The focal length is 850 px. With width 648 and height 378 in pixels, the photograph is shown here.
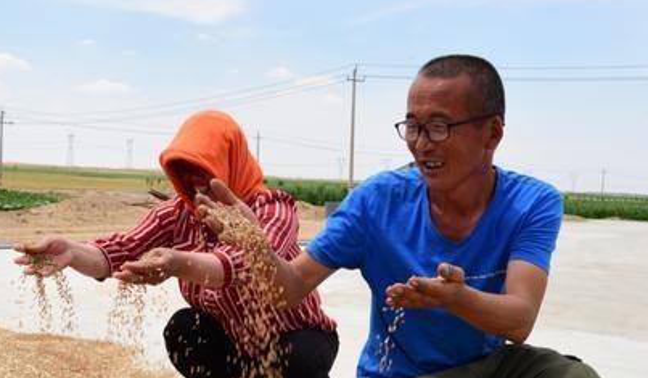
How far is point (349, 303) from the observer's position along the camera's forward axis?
6383mm

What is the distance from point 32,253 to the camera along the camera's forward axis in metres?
2.49

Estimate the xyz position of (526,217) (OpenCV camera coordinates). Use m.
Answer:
(0.53, 0.08, 2.26)

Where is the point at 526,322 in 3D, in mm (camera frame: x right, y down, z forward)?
(497, 328, 2091)

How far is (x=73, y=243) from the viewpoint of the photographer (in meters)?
2.59

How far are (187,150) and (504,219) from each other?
98 centimetres

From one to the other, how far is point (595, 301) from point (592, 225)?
1831 cm

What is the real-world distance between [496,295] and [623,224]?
89.1 feet

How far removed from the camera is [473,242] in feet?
7.46

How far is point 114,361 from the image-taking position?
3.85 m

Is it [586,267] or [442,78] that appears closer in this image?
[442,78]

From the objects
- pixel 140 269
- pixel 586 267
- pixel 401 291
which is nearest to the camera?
pixel 401 291

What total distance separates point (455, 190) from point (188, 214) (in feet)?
3.25

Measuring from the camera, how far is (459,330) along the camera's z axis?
231 cm

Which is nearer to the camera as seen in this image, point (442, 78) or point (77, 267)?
point (442, 78)

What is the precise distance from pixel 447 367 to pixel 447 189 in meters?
0.49

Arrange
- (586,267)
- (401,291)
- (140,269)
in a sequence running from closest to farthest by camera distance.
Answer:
(401,291), (140,269), (586,267)

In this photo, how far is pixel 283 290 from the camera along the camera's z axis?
7.99 feet

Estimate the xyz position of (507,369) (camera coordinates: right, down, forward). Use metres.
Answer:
(0.49, 0.49, 2.29)

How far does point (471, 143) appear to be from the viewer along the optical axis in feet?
7.25

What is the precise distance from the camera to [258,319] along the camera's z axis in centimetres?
264

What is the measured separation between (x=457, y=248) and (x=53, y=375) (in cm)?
121

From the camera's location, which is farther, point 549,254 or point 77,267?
point 77,267
